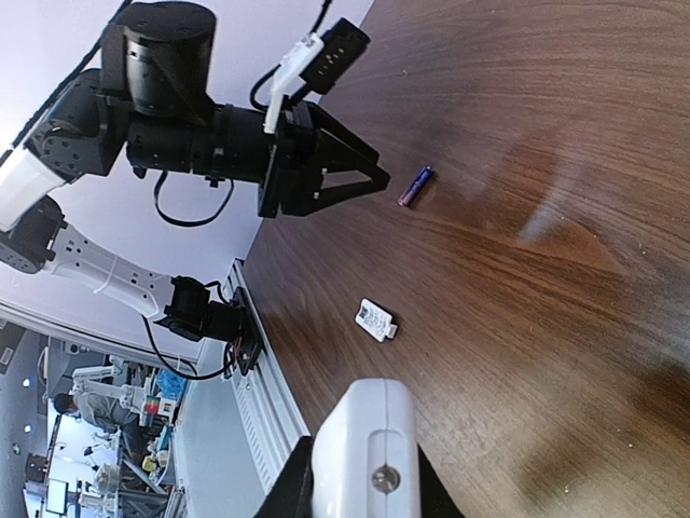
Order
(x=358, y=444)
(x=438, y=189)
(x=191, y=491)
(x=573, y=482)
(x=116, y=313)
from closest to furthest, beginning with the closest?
(x=358, y=444) → (x=573, y=482) → (x=438, y=189) → (x=191, y=491) → (x=116, y=313)

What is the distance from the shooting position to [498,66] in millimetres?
285

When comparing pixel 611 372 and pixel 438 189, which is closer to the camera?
pixel 611 372

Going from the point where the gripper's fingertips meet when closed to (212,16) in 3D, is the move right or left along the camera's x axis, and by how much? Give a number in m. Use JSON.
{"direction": "left", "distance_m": 0.086}

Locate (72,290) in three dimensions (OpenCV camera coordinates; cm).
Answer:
(-60.4, 7.4, 63.6)

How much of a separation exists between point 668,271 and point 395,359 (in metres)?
0.21

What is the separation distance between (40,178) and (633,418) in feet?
1.46

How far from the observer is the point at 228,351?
636 millimetres

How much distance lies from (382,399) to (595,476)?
0.16 metres

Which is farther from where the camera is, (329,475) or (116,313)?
(116,313)

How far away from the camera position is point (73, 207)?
0.59 m

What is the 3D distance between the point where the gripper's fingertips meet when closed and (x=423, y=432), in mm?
172

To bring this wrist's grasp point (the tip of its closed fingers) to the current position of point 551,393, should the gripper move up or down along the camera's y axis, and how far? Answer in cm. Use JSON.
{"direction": "down", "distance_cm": 2.2}

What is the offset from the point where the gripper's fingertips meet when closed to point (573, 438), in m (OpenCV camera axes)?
(0.117, 0.042, 0.062)

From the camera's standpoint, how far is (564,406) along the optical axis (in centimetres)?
16.6

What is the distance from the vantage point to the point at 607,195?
0.586 ft

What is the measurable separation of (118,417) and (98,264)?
3448 millimetres

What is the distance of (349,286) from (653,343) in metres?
0.29

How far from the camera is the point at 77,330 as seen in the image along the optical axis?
26.04 inches

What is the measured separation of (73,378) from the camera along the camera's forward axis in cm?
107.8

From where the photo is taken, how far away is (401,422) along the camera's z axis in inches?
2.61

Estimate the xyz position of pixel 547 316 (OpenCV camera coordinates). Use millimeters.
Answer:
(117, 35, 194)

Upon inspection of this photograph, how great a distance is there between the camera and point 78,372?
42.94 inches

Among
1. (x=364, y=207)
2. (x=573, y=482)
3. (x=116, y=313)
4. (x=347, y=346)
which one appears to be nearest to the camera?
(x=573, y=482)

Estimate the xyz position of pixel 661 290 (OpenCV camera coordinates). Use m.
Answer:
(0.159, 0.017, 0.139)

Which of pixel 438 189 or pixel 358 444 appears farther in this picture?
pixel 438 189

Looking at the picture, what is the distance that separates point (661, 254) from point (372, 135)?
1.182 feet
